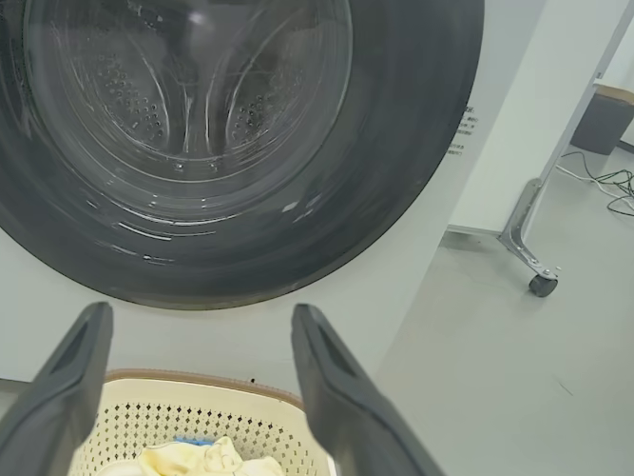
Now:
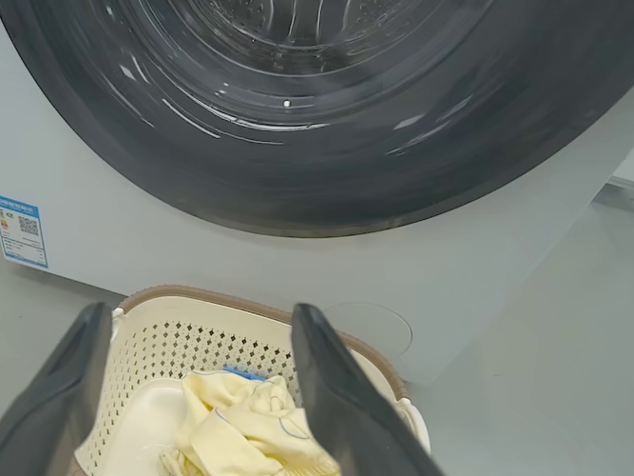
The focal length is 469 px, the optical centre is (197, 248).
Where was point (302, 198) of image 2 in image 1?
[222, 275]
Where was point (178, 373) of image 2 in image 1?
[131, 453]
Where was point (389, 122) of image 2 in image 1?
[277, 207]
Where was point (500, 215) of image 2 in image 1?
[374, 269]
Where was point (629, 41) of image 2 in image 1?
[428, 139]
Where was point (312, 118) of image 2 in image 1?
[224, 212]
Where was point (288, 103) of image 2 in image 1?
[203, 203]
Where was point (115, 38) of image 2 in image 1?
[51, 162]
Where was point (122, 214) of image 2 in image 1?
[62, 311]
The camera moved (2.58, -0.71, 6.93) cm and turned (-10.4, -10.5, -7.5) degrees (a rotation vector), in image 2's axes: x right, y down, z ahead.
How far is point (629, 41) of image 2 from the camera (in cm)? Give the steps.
Same point in image 1: (428, 139)
Lens distortion: too large to triangulate
Depth by eye: about 25.8 cm
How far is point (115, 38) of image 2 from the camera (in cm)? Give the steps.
Same point in image 1: (51, 162)
Lens distortion: small
Corrected for the turn = (51, 162) rotated by (10.4, 10.5, 7.5) degrees = (154, 62)
Parallax in x = 154 - 115 = 39 px
Pixels from centre = 154 - 197 = -43 px
Depth = (focal length * move right - pixels from centre * move ahead) / parallax = (469 * 2.58 - (-43) * 6.93) / 39 = (1210.02 - (-297.99)) / 39 = 1508.01 / 39 = 38.7 cm
